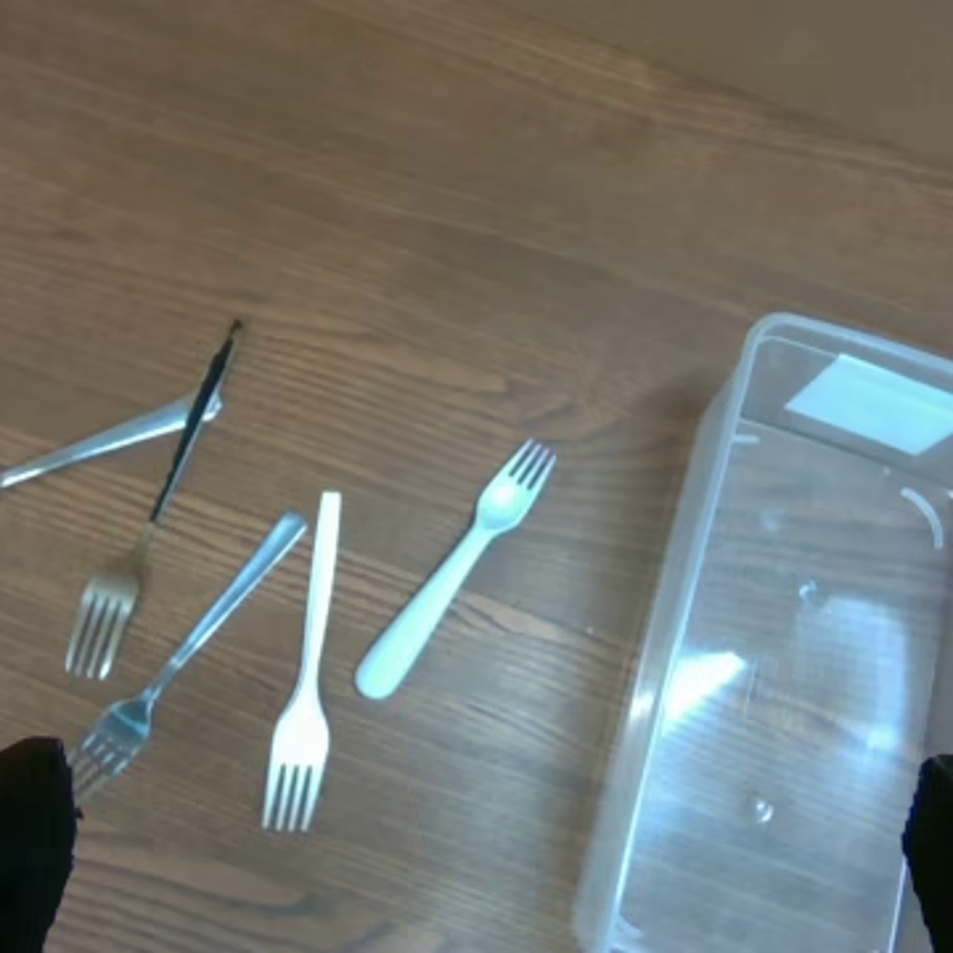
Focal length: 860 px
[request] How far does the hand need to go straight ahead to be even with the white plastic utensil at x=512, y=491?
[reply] ~34.8 centimetres.
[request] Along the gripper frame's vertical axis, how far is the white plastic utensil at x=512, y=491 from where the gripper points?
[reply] 14.0 centimetres down.
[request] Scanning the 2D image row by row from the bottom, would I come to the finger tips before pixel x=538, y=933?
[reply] No.
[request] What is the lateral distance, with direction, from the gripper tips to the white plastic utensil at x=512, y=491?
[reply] 0.9 centimetres right.
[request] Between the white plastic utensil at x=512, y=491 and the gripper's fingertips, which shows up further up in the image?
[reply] The white plastic utensil at x=512, y=491.
